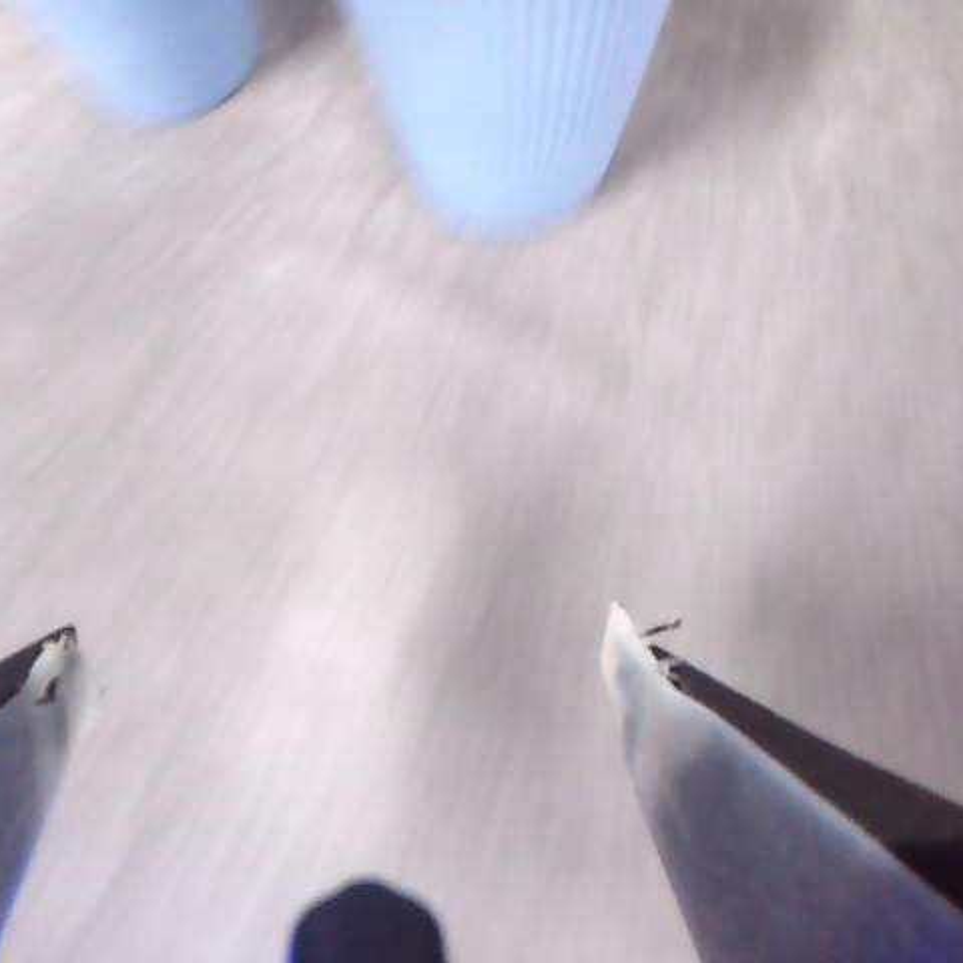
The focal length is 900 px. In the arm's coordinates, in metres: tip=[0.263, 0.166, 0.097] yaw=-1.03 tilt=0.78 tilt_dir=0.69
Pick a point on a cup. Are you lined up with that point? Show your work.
Cup: pixel (508, 103)
Where the gripper would land if lowered straight down: (399, 731)
Offset right in the picture ≈ 0.029 m
Offset up in the picture ≈ 0.109 m
Picture right, in the arm's axes = (cos(yaw), sin(yaw)) = (cos(-1.03), sin(-1.03)) = (0.515, -0.857)
Picture up, in the arm's axes = (-sin(yaw), cos(yaw)) = (0.857, 0.515)
Move = offset right × picture right + offset up × picture up = 0.029 × (0.515, -0.857) + 0.109 × (0.857, 0.515) = (0.108, 0.031) m
New position = tip + move = (0.263, 0.166) + (0.108, 0.031) = (0.371, 0.197) m
Length of the move = √(0.108² + 0.031²) = 0.112 m
Lined up (within 0.02 m)? 0.112 ≥ 0.02, so no
